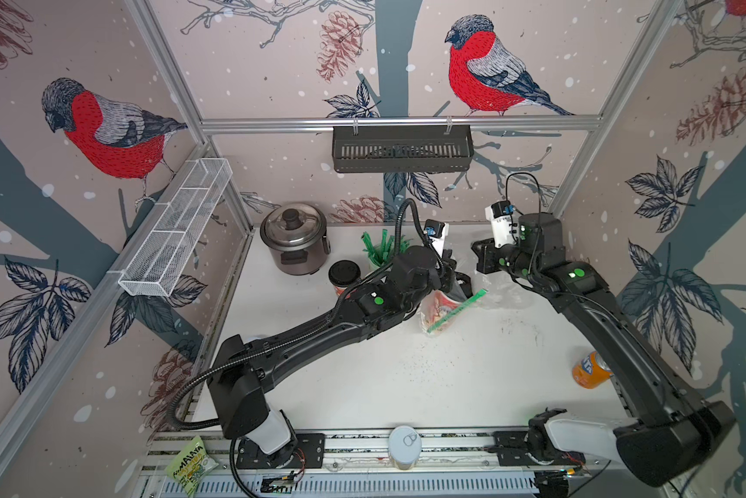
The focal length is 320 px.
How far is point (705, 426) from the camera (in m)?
0.369
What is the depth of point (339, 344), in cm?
49.7
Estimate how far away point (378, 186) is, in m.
1.163
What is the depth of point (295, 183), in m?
1.145
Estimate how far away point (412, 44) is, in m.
0.824
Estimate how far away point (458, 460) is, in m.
0.738
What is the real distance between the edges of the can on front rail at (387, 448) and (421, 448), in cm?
7.7
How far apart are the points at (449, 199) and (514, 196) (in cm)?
24.2
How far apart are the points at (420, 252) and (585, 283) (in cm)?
26.3
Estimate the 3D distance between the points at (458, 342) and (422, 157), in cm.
61.0
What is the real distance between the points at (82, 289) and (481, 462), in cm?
92.4
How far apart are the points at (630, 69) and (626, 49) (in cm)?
5.0
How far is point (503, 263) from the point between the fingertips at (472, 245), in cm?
13.0
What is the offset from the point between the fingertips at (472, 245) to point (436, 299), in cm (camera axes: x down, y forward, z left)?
13.1, 2.4, 8.0
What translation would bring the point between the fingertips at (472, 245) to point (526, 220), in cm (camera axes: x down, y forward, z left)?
-4.2, -19.5, -4.0
